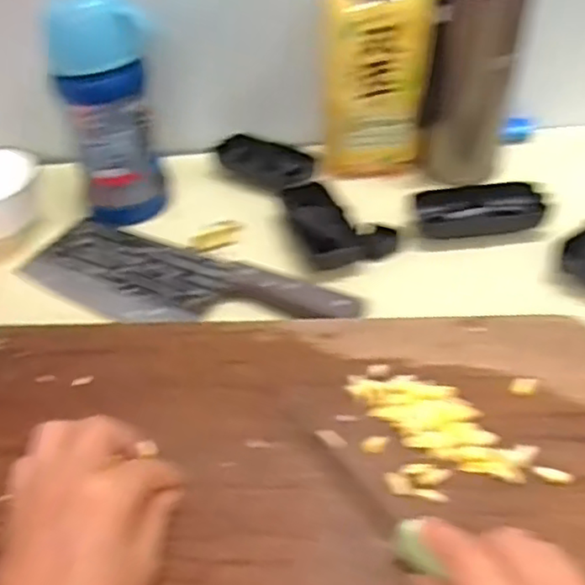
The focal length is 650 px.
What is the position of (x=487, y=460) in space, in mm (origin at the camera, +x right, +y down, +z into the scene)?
(105, 91, 359)

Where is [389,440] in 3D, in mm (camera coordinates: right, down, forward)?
(55, 85, 371)

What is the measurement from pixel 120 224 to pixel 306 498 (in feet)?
1.124

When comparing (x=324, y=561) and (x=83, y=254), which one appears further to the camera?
(x=83, y=254)

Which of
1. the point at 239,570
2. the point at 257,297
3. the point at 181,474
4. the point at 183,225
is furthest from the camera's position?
the point at 183,225

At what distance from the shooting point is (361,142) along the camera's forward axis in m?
0.617

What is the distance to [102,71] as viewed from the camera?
531mm

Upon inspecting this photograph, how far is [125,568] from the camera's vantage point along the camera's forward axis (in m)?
0.281

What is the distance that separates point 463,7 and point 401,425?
35.8 centimetres

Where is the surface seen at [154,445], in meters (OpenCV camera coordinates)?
(-0.081, 0.090, 0.373)

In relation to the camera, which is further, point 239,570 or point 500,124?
point 500,124

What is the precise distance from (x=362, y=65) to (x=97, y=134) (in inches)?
9.32

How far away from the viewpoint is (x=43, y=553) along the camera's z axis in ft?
0.874

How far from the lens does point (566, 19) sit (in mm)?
863

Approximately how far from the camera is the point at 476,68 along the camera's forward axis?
57.4 centimetres

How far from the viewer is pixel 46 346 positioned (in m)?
0.440

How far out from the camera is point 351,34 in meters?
0.564

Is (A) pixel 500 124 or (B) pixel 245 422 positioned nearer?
(B) pixel 245 422

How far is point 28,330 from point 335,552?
272mm

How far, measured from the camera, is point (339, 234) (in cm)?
55.8

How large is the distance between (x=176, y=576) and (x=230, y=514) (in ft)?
0.140

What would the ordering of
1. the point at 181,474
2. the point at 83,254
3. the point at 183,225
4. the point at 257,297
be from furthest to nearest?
1. the point at 183,225
2. the point at 83,254
3. the point at 257,297
4. the point at 181,474

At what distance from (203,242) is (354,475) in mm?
280
